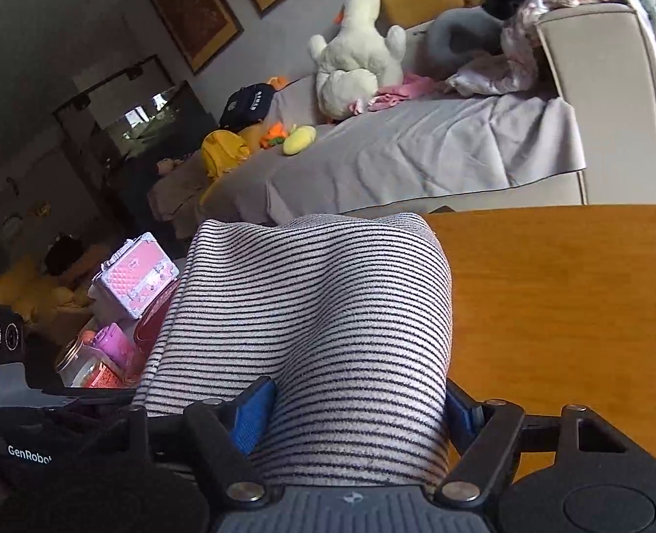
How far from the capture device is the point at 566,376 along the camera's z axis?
0.134 m

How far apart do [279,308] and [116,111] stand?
10.130 feet

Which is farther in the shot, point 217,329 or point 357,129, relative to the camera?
point 357,129

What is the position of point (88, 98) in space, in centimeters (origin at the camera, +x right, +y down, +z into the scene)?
(-188.6, -135.3, 218.7)

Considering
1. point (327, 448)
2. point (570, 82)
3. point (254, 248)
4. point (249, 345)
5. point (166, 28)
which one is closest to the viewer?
point (327, 448)

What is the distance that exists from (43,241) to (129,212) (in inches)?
82.02

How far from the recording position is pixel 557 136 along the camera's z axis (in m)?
0.651

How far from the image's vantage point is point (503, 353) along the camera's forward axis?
0.543ft

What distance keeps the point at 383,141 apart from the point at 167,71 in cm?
254.6

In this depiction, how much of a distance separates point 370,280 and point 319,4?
1.985m

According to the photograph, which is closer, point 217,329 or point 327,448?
point 327,448

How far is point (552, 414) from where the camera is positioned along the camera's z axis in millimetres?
125

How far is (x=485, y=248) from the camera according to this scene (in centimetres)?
24.1

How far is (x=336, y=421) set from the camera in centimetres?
9.8

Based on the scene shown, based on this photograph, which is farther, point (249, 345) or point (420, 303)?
point (249, 345)

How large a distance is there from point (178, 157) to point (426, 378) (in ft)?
8.968

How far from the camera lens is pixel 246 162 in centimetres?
181.1

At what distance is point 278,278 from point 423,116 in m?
0.934

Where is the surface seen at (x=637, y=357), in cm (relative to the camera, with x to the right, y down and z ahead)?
(14.0, 3.8, 11.8)

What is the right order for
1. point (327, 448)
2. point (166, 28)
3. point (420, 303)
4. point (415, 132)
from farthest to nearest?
point (166, 28) > point (415, 132) > point (420, 303) > point (327, 448)

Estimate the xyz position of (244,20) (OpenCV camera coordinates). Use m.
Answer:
(-0.546, -1.554, 1.879)

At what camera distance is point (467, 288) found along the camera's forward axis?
0.715 ft

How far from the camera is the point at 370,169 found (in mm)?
1062
